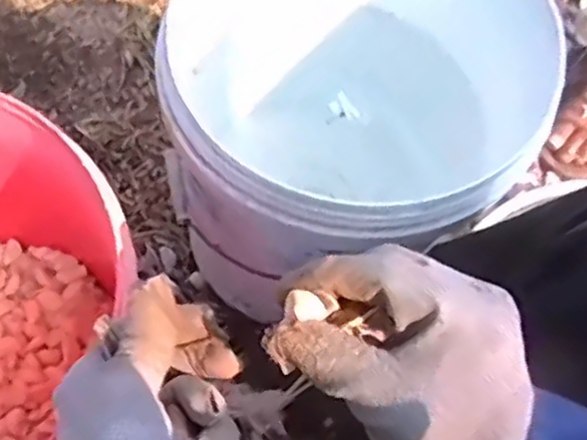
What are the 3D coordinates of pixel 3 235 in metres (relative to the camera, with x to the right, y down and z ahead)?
(-0.318, 0.016, 0.731)

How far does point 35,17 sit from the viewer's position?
0.952 metres

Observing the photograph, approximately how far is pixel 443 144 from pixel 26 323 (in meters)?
0.474

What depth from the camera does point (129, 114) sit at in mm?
923

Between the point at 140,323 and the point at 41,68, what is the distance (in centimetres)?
70.9

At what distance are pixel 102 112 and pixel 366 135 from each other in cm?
35.9

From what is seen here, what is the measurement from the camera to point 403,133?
31.42 inches

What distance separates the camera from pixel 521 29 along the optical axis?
636mm

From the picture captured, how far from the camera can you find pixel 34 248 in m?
0.751

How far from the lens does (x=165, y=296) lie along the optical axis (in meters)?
0.341

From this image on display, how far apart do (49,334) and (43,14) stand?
18.77 inches

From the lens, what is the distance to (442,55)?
2.364ft

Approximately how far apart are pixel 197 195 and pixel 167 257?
0.227 m

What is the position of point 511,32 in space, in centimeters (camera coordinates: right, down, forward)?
(17.4, -15.1, 64.5)

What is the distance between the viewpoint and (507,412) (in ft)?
1.046

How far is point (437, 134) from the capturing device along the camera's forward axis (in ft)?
2.526

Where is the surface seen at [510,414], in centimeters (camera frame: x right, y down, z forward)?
(9.3, 8.7, 31.9)
